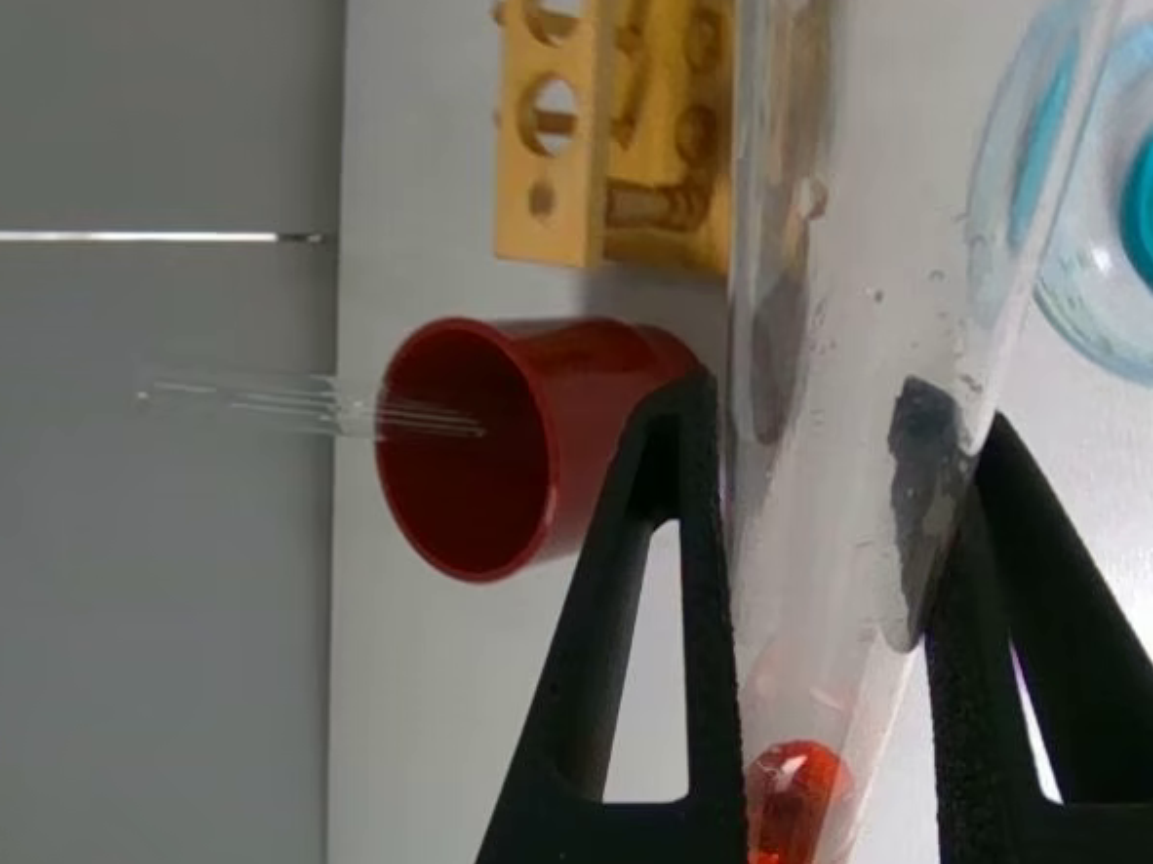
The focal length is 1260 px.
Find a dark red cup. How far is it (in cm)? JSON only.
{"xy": [547, 379], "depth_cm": 36.6}
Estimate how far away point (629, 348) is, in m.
0.410
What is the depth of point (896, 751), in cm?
41.4
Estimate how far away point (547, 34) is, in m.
0.351
